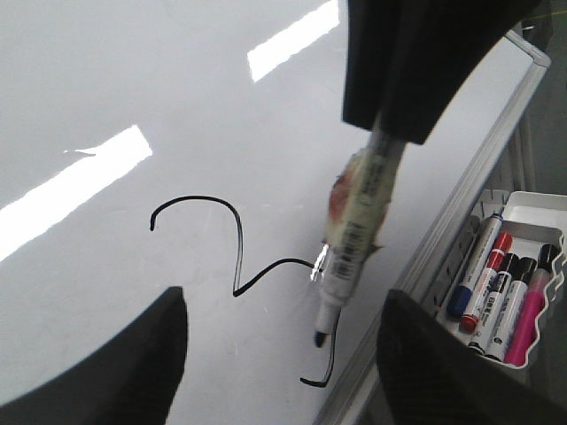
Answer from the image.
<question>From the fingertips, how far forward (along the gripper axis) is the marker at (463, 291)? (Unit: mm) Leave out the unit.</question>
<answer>287</answer>
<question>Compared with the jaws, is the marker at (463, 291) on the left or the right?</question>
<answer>right</answer>
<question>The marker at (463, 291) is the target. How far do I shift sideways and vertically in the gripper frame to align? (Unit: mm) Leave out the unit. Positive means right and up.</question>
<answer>[188, -178]</answer>
